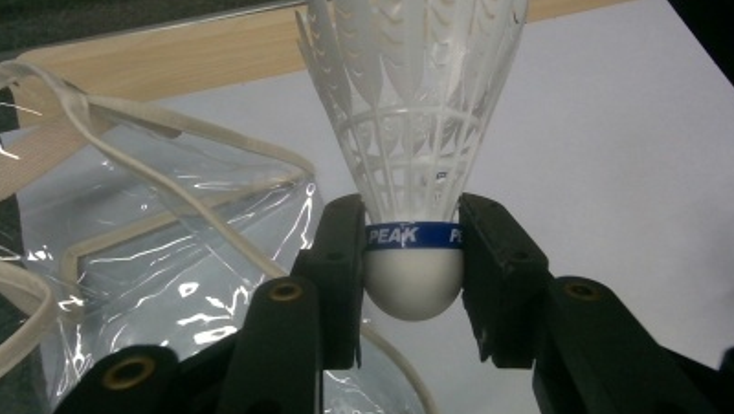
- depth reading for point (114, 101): 0.206 m.
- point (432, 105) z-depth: 0.072 m.
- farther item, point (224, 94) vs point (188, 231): Point (224, 94).
